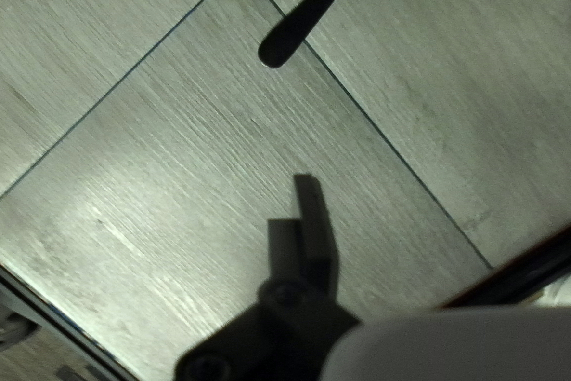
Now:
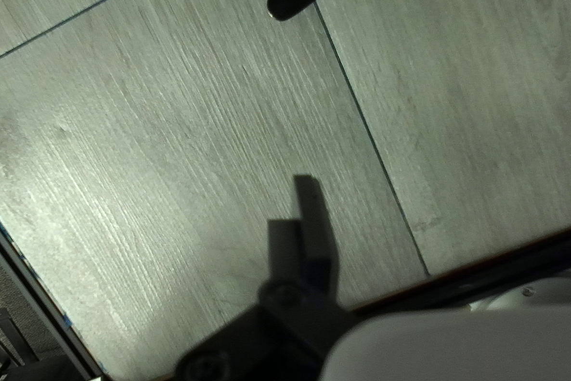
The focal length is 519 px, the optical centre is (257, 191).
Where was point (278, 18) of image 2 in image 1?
[273, 65]
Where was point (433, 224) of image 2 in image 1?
[483, 219]
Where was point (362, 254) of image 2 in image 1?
[418, 264]
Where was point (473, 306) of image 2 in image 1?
[546, 289]
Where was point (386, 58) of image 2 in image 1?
[390, 73]
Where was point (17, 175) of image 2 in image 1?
[71, 272]
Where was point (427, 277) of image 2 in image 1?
[490, 270]
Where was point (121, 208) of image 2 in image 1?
[174, 278]
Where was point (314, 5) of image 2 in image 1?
[305, 43]
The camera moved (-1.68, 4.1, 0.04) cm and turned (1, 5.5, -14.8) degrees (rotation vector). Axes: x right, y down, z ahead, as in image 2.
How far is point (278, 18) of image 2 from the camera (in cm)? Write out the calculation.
Same point in image 1: (273, 65)
Lens distortion: small
With the camera's turn undone = (273, 65) rotated by (-1, -5.5, 14.8) degrees = (254, 76)
Shift in y = 76 - 18 = 58 px
Pixels from centre = 76 - 191 = -115 px
Depth = (focal length × move down - pixels from centre × move ahead) / shift = (519 × 4.1 - (-115) × 0.04) / 58 = (2127.9 - (-4.6)) / 58 = 2132.5 / 58 = 36.8 cm
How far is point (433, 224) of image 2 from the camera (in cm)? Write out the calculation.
Same point in image 1: (483, 219)
Lens distortion: small
With the camera's turn undone = (483, 219) rotated by (-1, -5.5, 14.8) degrees = (412, 276)
Shift in y = 276 - 224 = 52 px
Pixels from centre = 276 - 191 = 85 px
Depth = (focal length × move down - pixels from centre × move ahead) / shift = (519 × 4.1 - 85 × 0.04) / 52 = (2127.9 - 3.4) / 52 = 2124.5 / 52 = 40.9 cm
